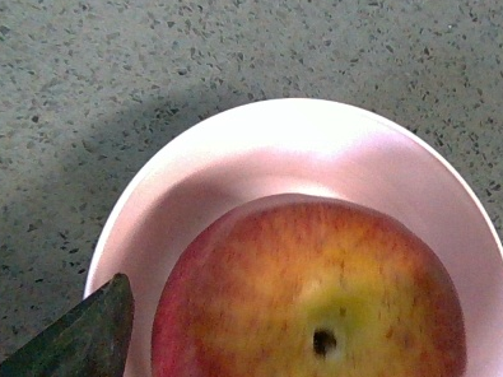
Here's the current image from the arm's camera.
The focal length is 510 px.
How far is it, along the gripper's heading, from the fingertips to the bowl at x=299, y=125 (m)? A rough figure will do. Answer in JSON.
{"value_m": 0.05}

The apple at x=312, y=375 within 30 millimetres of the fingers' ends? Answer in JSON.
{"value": true}

